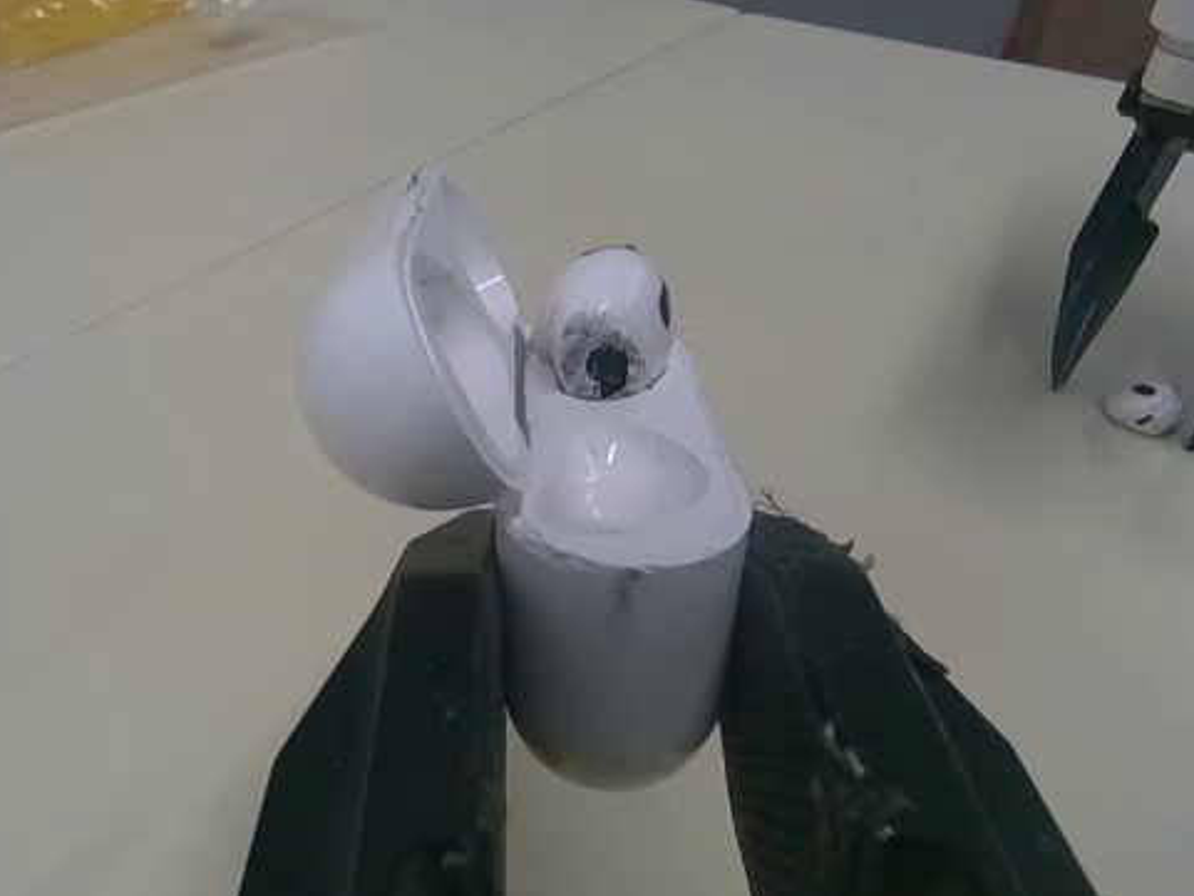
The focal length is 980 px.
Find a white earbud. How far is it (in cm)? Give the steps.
Location: (1148, 405)
Endpoints: (1105, 408), (1180, 408)
Apparent span = 1180 - 1105 = 75 px
Real span ≈ 2.2 cm
Distance = focal length * real span / apparent span = 980 * 2.2 / 75 = 28.7 cm
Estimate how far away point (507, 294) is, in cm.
9.2
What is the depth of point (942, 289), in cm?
32.9
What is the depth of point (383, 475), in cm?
8.3
